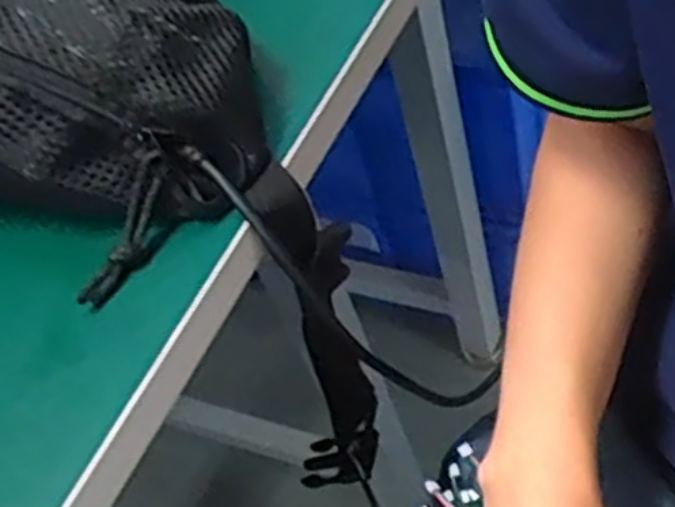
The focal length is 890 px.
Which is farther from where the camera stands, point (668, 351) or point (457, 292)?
point (457, 292)

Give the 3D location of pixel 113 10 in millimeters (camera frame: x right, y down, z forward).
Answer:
(-83, -91, 362)

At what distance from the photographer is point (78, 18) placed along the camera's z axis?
0.360 metres

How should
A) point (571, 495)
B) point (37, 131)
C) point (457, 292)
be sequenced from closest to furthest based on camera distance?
point (571, 495), point (37, 131), point (457, 292)

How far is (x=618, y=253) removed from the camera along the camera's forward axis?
0.373 metres

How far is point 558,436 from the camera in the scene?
323 mm

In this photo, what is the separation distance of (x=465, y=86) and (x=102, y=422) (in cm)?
57.3

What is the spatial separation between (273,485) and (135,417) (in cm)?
73.6

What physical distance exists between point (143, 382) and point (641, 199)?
220 millimetres

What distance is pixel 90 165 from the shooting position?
0.350m

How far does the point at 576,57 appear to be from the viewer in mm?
331

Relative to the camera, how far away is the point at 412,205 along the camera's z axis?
1.086m

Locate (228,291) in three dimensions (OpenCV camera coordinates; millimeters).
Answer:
(-40, 15, 346)

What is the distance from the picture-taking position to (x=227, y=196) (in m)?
0.358

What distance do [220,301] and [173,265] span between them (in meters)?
0.022

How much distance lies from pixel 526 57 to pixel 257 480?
755 mm

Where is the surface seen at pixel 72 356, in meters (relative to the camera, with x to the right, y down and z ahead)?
(-0.093, 0.037, 0.335)

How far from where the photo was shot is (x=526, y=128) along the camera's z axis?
865 millimetres

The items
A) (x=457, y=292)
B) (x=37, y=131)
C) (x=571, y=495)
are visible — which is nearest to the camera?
(x=571, y=495)

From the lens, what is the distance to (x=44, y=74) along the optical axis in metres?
0.347

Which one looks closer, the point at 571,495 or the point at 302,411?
the point at 571,495

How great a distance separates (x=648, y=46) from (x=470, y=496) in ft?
0.854

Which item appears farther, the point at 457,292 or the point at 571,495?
the point at 457,292
